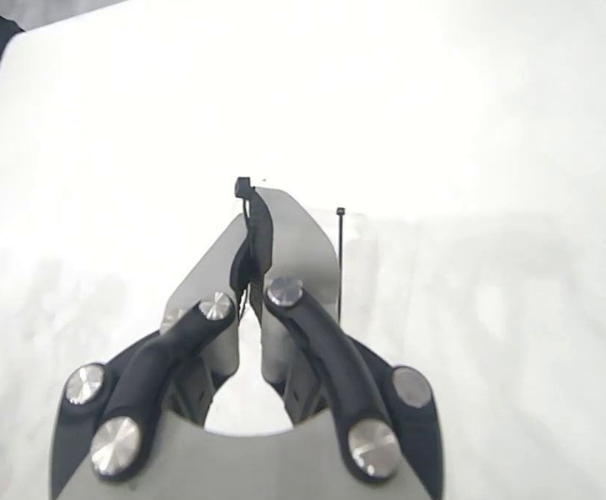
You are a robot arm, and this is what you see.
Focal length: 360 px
Operator: Quick one: point 198,179 or point 64,197, which is farther out from the camera?
Robot: Point 64,197
Operator: Does the camera see point 571,228 from a shorter distance than point 78,404?
Robot: Nope
Operator: Does the gap between the lens and point 225,303 exceed 5 cm?
Robot: Yep
Operator: Tell me the distance from the viewpoint to point 518,34.
Robot: 21.4 cm
Operator: What distance is point 396,132 from the camera at?
Robot: 23.5 cm
Operator: dist point 571,228 to point 198,179?
Robot: 25.5 cm
